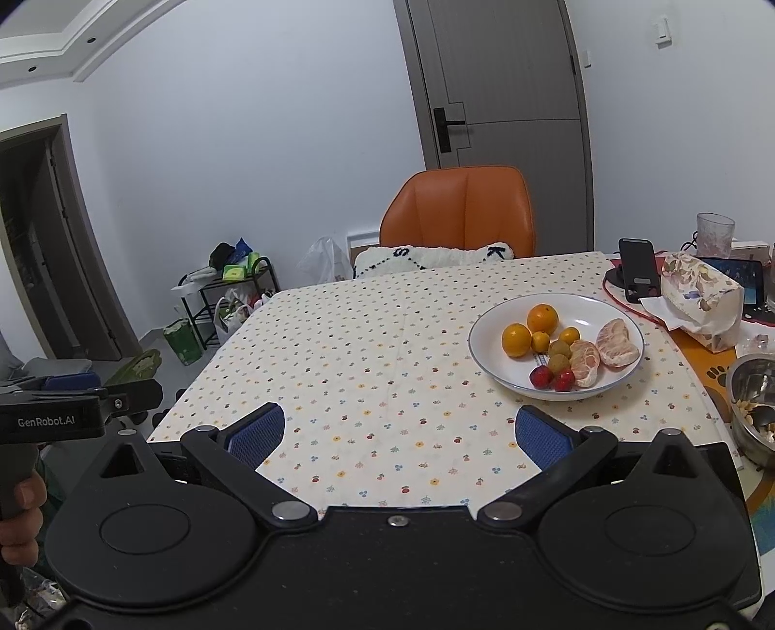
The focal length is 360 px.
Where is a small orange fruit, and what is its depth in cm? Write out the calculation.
Pixel: (515, 339)
Edges: (516, 323), (516, 357)
Apparent span = 357 - 323 = 34 px
Real span ~ 4.0 cm
Depth = focal length * real span / apparent span = 360 * 4.0 / 34 = 42.4 cm
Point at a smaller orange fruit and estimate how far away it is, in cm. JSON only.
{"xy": [539, 344], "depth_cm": 39.9}
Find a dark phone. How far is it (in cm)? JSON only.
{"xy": [639, 265], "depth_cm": 48.1}
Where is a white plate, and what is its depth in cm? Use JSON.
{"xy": [580, 311], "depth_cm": 43.1}
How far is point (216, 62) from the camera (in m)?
1.486
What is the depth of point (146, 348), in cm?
236.8
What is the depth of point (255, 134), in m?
1.704
